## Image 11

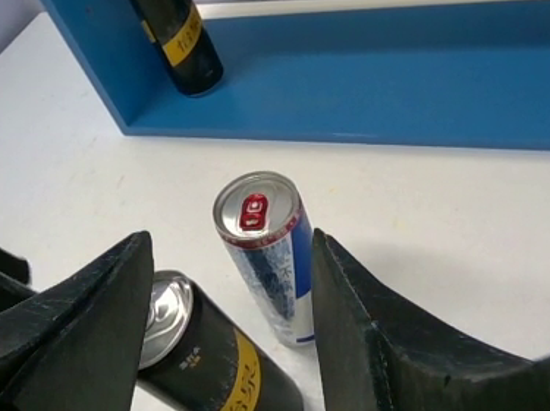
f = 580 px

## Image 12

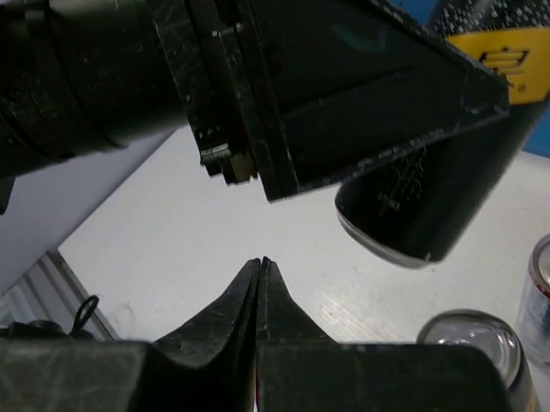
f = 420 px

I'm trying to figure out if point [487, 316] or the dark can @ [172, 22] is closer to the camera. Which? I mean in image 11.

Point [487, 316]

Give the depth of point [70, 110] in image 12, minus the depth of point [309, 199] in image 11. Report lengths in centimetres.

-36.9 centimetres

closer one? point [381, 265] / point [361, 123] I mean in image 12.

Point [361, 123]

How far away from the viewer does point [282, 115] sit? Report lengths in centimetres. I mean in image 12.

12.2 centimetres

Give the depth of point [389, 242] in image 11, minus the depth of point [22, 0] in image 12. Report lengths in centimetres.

32.7 centimetres

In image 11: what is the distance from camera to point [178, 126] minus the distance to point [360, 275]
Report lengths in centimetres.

49.0 centimetres

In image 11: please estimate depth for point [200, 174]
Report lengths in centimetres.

56.0 centimetres

